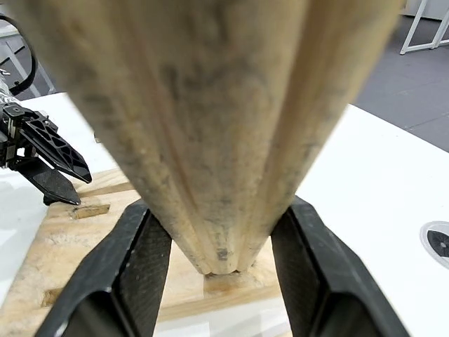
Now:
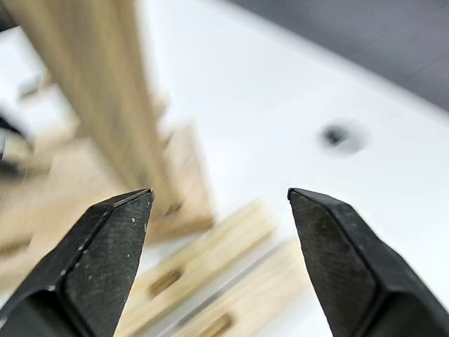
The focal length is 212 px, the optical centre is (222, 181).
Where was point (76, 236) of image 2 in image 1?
on the gripper
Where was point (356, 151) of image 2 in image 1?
out of view
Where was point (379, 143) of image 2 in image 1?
out of view
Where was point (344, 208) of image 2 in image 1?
on the gripper
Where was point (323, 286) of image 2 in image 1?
on the gripper
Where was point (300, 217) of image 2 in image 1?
on the gripper
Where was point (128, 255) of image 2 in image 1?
on the gripper
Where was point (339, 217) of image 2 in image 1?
on the gripper
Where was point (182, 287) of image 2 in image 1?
out of view
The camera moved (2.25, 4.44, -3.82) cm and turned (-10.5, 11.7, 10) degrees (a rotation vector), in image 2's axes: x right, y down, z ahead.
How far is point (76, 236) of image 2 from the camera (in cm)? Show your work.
In image 1: it moves with the camera, so can't triangulate
Depth by eye ≈ 6.0 cm
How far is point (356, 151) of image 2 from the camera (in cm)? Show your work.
In image 1: out of view, so can't triangulate
Depth by eye ≈ 25.9 cm
